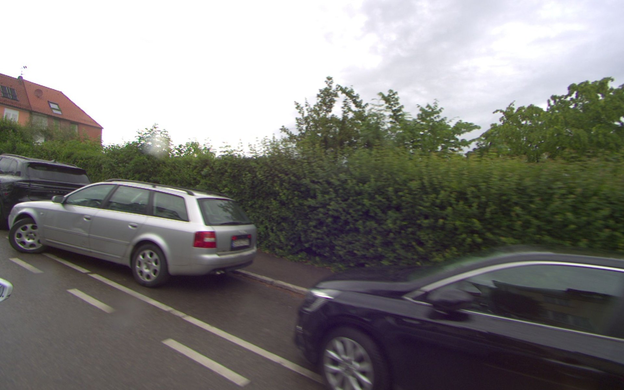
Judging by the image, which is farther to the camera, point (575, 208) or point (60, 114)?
point (60, 114)

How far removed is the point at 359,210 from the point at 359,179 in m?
0.63

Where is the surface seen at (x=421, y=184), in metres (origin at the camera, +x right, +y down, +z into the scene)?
(2.12, -0.37, 6.29)

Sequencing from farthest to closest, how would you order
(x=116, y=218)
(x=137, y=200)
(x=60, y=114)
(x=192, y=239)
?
(x=60, y=114)
(x=137, y=200)
(x=116, y=218)
(x=192, y=239)

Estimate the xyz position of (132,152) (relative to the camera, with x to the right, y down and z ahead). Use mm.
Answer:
(-6237, -1681, 11030)

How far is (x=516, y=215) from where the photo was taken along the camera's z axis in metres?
5.41

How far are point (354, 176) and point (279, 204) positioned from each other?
6.88 feet

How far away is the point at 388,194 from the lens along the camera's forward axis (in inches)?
257

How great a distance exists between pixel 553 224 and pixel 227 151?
7.65 meters

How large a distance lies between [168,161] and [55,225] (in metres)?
6.05

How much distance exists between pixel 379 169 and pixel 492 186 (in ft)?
7.81

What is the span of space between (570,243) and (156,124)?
11.9 meters

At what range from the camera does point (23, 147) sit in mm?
16793

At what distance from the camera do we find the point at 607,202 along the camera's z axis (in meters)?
4.87

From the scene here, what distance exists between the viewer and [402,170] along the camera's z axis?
688 cm

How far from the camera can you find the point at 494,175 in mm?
5775

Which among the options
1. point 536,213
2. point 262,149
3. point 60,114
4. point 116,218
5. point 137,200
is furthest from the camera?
point 60,114

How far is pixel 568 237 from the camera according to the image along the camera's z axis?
16.6ft

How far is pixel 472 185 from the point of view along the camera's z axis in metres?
5.81

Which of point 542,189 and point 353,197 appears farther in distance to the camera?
point 353,197

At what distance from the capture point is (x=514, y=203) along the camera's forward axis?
5482 millimetres

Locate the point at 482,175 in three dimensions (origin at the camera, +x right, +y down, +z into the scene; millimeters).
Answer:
(3099, -511, 5896)

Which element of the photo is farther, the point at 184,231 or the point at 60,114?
the point at 60,114
